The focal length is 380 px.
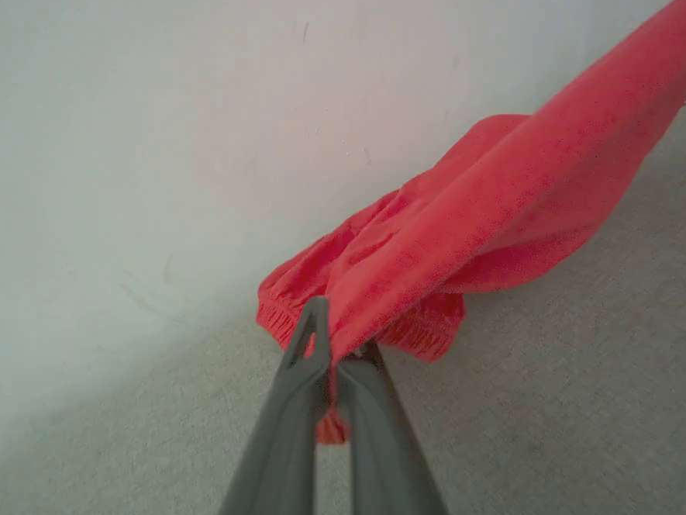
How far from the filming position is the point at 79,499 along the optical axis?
0.182 metres

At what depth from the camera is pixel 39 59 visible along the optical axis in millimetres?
248

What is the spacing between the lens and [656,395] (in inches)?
5.88

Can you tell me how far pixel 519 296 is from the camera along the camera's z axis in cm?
20.6

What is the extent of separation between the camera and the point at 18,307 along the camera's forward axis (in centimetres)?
31.9

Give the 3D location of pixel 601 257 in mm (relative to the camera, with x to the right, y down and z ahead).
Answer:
(146, 0, 212)

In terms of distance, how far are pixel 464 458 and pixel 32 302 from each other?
36.6 centimetres

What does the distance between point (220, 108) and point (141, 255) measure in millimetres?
149

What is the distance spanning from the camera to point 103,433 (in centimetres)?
21.0

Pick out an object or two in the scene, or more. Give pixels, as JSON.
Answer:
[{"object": "red mesh shorts", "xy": [509, 194]}]

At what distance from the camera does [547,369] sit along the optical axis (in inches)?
6.68

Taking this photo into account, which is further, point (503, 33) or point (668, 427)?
point (503, 33)

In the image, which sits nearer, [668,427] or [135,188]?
[668,427]

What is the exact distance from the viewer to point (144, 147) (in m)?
0.304

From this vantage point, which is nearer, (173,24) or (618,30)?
(173,24)

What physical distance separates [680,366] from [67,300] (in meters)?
0.432

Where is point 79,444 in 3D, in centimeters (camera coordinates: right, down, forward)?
(-15.3, 10.8, 20.9)

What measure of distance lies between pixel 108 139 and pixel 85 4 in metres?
0.088
